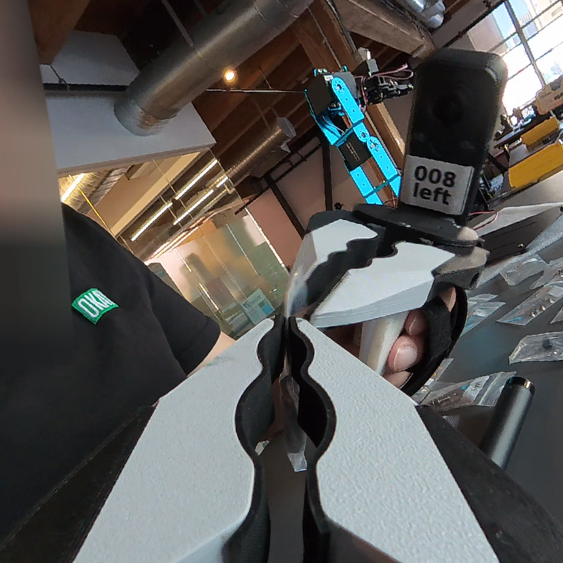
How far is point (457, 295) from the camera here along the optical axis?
24.9 cm

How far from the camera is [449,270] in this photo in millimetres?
197

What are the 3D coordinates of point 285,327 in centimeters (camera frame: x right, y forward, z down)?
(0.1, 13.1, 1.5)

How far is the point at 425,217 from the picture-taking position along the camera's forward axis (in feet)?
0.886

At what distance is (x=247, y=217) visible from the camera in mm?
4603

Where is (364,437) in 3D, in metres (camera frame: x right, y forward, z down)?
(0.016, 0.083, 0.031)

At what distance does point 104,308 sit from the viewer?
36.9cm

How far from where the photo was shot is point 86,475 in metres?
0.075

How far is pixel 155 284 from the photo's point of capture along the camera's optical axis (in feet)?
1.515

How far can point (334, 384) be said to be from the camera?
9.9 centimetres

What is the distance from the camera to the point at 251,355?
4.37 inches

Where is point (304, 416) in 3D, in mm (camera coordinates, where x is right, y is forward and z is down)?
(5, 104, 34)
